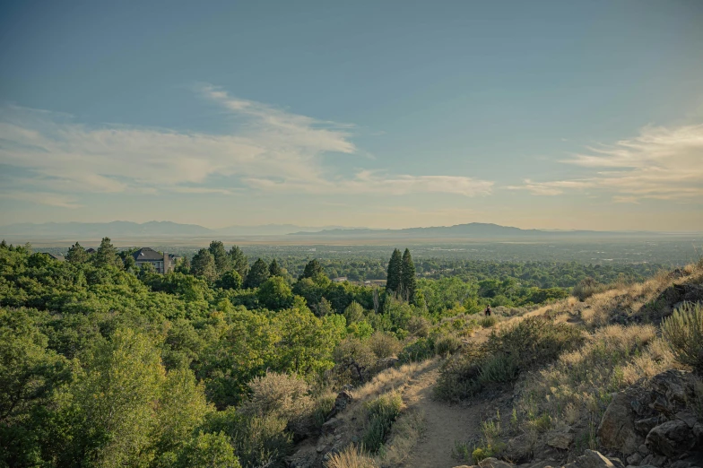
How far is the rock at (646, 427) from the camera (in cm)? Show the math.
Edge pixels: (635, 428), (659, 422)
True size ≈ 34.8 cm
Apparent size = sqrt((659 - 635)^2 + (428 - 422)^2) = 25 px
Focal length ≈ 340 px
Distance from the camera = focal length * true size / apparent size = 340 * 34.8 / 25 = 473.3 cm
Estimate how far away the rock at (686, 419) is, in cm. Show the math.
Edge pixels: (678, 411), (696, 424)
True size ≈ 27.5 cm
Apparent size = sqrt((696 - 678)^2 + (424 - 411)^2) = 22 px
Distance from the camera = focal length * true size / apparent size = 340 * 27.5 / 22 = 425.0 cm
